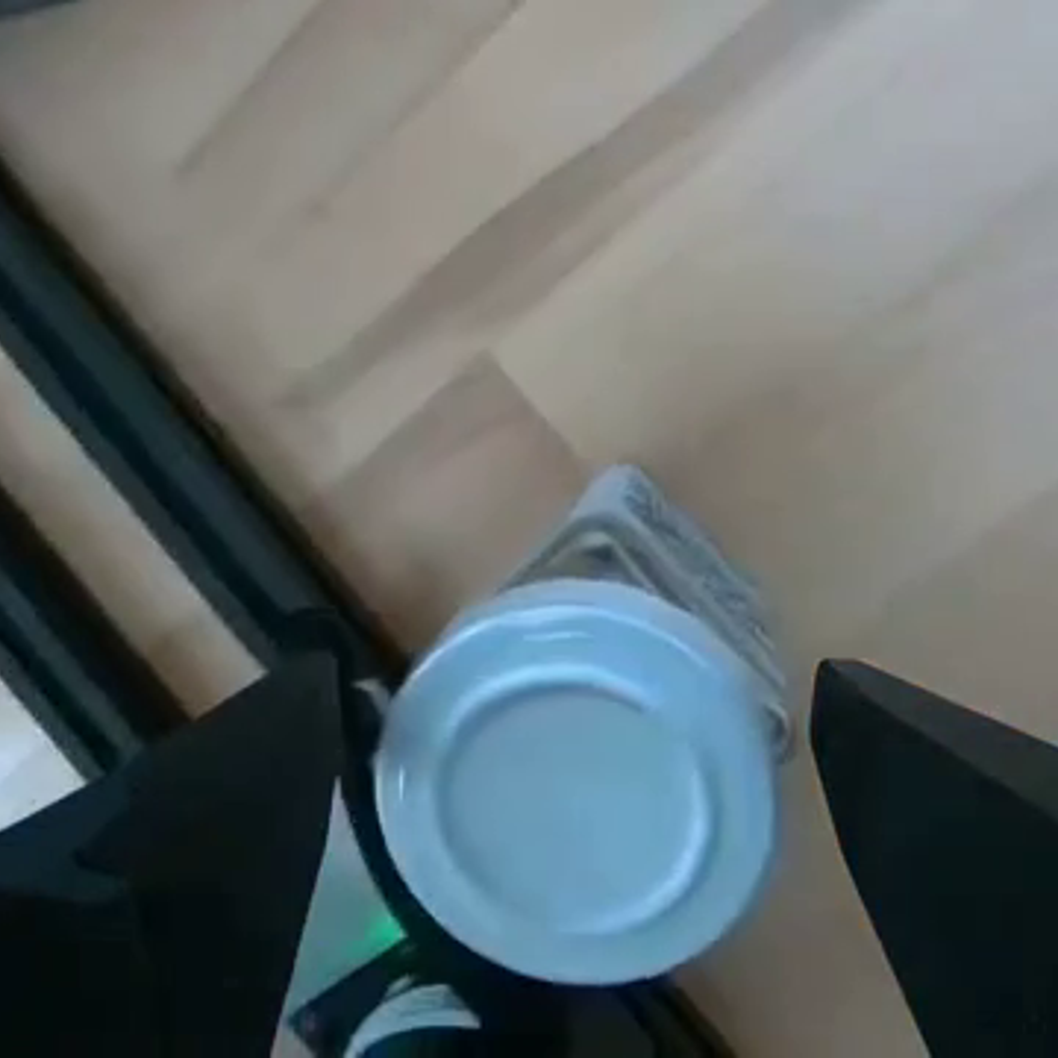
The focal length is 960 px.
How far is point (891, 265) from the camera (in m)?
0.184
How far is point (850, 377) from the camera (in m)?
0.190
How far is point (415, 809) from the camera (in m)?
0.107
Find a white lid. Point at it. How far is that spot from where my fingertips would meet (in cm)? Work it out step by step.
Where the fingertips would meet: pixel (555, 705), depth: about 11.0 cm
White lid: pixel (571, 765), depth: about 10.3 cm
Forward = object depth - fingertip depth = 10.3 - 11.0 = -0.7 cm
Right of the fingertips: about 0.1 cm
Down from the fingertips: about 0.5 cm
Straight-line distance = sqrt(forward^2 + right^2 + down^2) = sqrt((-0.7)^2 + 0.1^2 + 0.5^2) = 0.9 cm
